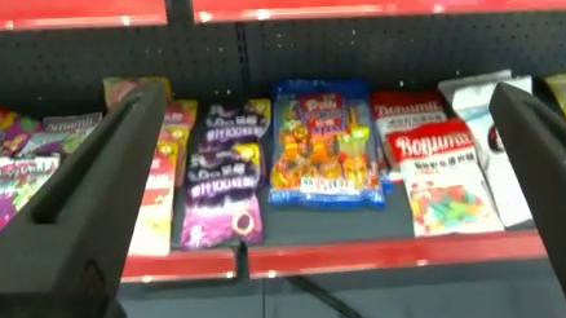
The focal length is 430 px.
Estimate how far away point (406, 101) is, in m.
0.72
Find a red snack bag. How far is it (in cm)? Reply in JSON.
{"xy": [450, 202], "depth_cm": 58.6}
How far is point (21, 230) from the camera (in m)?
0.07
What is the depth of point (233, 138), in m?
0.66
